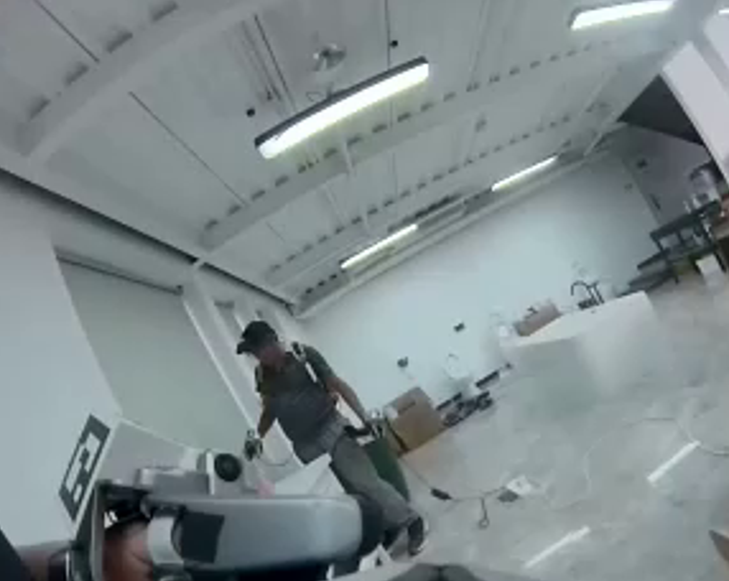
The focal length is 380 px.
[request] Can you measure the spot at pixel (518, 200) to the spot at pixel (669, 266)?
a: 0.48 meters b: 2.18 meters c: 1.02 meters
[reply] b
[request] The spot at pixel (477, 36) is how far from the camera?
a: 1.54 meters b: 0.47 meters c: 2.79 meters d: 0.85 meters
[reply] c
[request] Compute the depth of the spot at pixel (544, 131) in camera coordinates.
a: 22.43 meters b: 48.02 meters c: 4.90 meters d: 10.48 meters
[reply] c
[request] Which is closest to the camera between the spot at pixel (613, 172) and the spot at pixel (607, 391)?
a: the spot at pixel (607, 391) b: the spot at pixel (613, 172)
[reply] a
